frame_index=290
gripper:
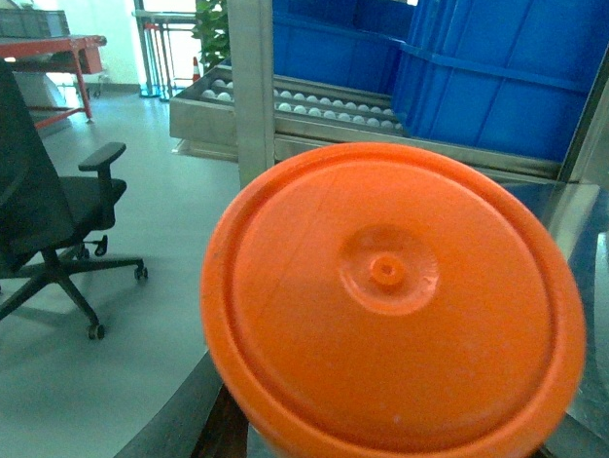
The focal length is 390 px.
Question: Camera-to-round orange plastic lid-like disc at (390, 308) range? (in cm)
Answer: Roughly 6.3 cm from the viewpoint.

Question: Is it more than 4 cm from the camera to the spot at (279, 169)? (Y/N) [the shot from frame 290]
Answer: Y

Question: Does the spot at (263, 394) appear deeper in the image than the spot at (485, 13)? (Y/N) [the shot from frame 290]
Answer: N

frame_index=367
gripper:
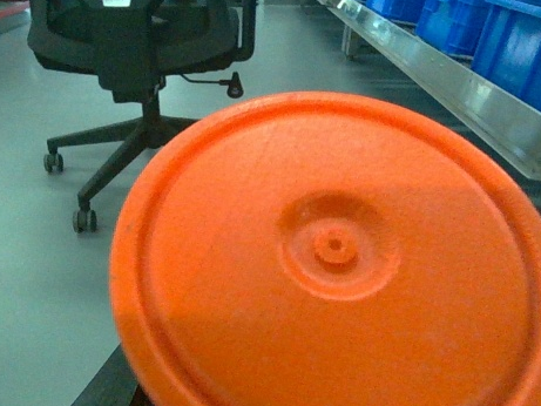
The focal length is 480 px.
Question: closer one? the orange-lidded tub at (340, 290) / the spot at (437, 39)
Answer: The orange-lidded tub at (340, 290), I think.

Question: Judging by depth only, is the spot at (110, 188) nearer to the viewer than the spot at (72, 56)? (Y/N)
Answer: N

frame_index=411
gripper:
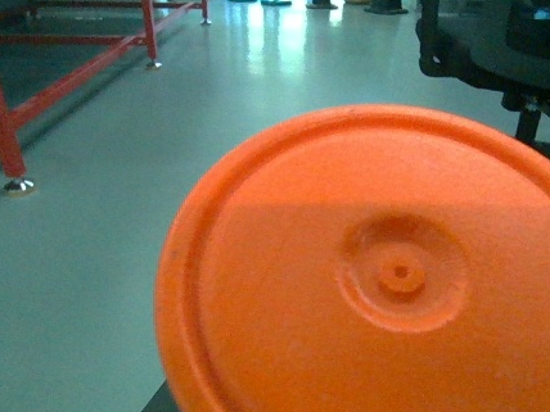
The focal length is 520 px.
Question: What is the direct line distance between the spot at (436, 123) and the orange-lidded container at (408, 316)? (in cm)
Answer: Estimated: 2.4 cm.

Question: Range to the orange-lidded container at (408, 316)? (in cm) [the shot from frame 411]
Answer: The orange-lidded container at (408, 316) sits about 6.1 cm away.

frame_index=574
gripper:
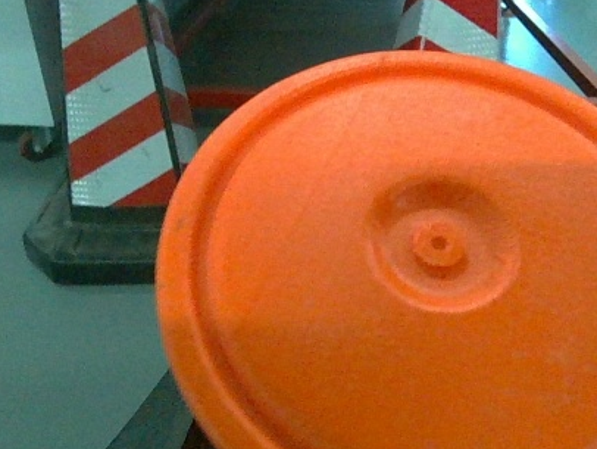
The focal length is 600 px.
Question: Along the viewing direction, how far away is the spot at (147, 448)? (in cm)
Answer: 7.1 cm from the camera.

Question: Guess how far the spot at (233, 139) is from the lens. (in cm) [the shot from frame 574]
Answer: Its depth is about 6.4 cm.

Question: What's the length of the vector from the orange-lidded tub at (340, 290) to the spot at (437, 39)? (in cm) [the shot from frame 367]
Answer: My estimate is 147.3 cm.

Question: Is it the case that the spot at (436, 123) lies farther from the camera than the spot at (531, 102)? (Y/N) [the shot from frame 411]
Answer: N

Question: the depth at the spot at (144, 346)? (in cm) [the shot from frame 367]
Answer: Roughly 6.3 cm.

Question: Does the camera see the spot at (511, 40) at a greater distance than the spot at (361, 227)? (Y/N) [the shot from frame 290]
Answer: Y

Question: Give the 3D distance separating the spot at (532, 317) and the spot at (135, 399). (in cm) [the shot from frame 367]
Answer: Roughly 5.6 cm.

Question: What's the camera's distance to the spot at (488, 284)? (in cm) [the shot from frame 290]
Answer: The depth is 6.2 cm.

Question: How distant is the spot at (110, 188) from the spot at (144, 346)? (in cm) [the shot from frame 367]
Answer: The distance is about 135.1 cm.

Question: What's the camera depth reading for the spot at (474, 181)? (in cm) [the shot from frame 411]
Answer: Depth: 6.2 cm.

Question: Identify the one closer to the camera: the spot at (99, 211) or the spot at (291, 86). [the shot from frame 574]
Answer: The spot at (291, 86) is closest.

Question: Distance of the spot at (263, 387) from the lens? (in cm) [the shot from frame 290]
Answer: Close to 6.1 cm.

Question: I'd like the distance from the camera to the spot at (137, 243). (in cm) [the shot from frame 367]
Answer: I'd estimate 6.3 cm.

